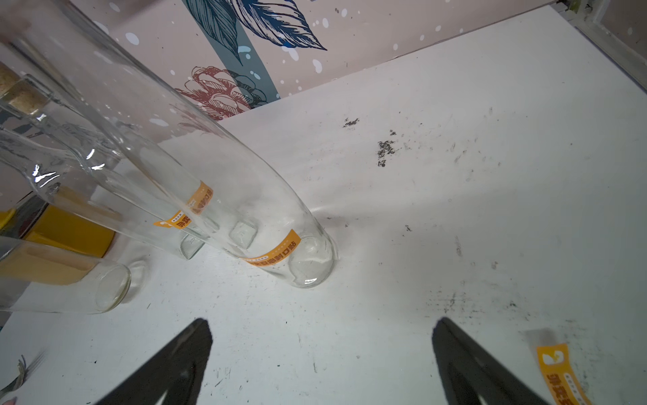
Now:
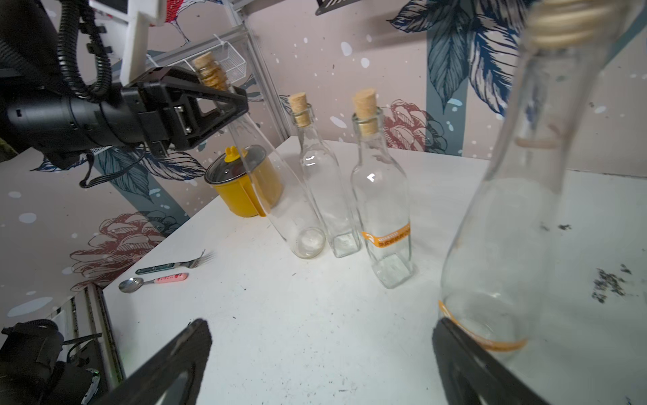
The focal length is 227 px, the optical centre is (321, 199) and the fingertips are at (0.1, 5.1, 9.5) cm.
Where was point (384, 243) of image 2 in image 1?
[184, 221]
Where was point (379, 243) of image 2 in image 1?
[178, 224]
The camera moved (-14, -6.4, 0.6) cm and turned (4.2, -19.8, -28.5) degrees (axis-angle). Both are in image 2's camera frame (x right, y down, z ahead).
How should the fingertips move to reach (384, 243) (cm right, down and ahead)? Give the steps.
Match in image 1: (184, 221)
Lens distortion: small
Without the rotation = (184, 221) rotated by (-4.2, 19.8, 28.5) degrees = (274, 192)
Shift in x = 274 - 384 = -110 px
Pixels from centre = 274 - 321 = -47 px
Depth = (focal length * move right - pixels from centre * move ahead) / shift = (227 * (-14) - (-47) * 0.6) / (-110) = (-3178 - (-28.2)) / (-110) = -3149.8 / (-110) = 28.6 cm
Right of the camera ~ 7.9 cm
Down from the camera ~ 5.1 cm
From the fingertips = (right, down, depth) - fingertips = (7.9, 5.1, 28.6) - (0.1, 5.1, 9.5) = (7.8, 0.0, 19.1) cm
Between the fingers? no
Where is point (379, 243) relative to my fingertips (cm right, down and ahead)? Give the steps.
Match in image 1: (178, 224)
Lens distortion: small
Without the rotation = (178, 224) rotated by (-4.2, 19.8, 28.5) degrees = (269, 192)
Shift in x = 269 - 379 = -110 px
Pixels from centre = 269 - 321 = -52 px
Depth = (focal length * move right - pixels from centre * move ahead) / shift = (227 * (-14) - (-52) * 0.6) / (-110) = (-3178 - (-31.2)) / (-110) = -3146.8 / (-110) = 28.6 cm
Right of the camera ~ 7.3 cm
Down from the camera ~ 5.1 cm
From the fingertips = (right, down, depth) - fingertips = (7.3, 5.1, 28.6) - (0.1, 5.1, 9.5) = (7.2, 0.0, 19.1) cm
Between the fingers? no
